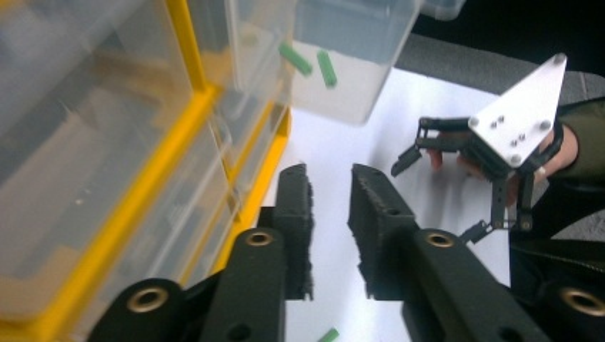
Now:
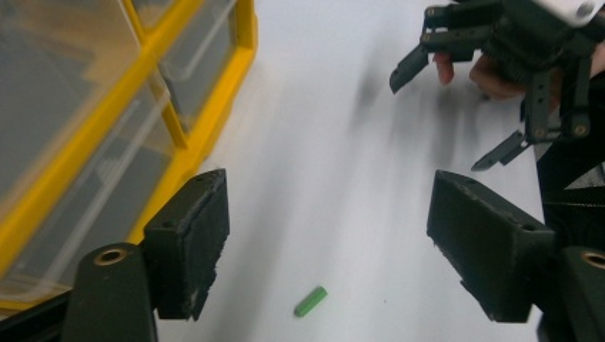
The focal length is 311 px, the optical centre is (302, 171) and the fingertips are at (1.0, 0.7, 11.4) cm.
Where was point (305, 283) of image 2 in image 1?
[323, 324]
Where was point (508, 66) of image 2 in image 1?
[480, 166]
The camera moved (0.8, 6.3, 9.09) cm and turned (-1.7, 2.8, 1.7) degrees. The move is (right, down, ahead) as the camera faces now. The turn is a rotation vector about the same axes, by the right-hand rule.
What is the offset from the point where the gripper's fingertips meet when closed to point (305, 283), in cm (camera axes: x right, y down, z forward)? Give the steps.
Same point in image 1: (323, 324)
Lens distortion: small
Without the rotation = (323, 324) rotated by (1.7, -2.8, -1.7) degrees = (312, 312)
Disparity in y = 312 - 283 = 29 px
Pixels from centre = 312 - 171 = 141 px
Depth = (focal length * move down - pixels from centre * move ahead) / disparity = (311 * 6.3 - 141 * 9.09) / 29 = (1959.3 - 1281.69) / 29 = 677.61 / 29 = 23.4 cm
Right of the camera = (x - centre x) * depth / focal length = (305 - 302) * 23.4 / 311 = 0.2 cm
Down from the camera = (y - centre y) * depth / focal length = (283 - 171) * 23.4 / 311 = 8.4 cm
Offset = (right, down, depth) - fingertips = (0.2, 8.4, 23.4) - (1.0, 0.7, 11.4) = (-0.8, 7.7, 12.0) cm
Between the fingers? no
